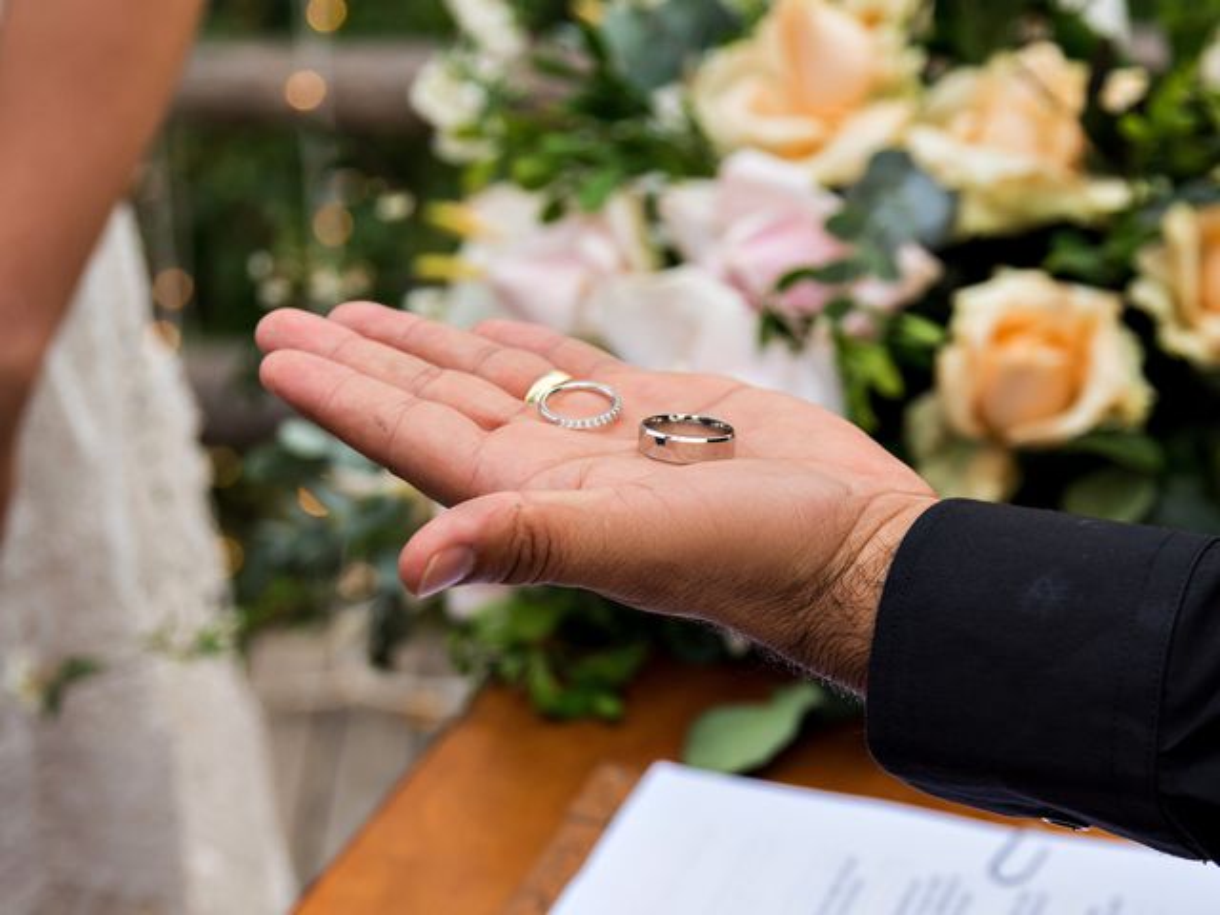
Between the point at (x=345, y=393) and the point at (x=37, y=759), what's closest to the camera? point at (x=345, y=393)
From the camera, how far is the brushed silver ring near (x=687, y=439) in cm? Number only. 53.3
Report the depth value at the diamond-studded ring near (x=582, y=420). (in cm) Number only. 54.6
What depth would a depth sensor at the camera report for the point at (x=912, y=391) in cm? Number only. 65.3
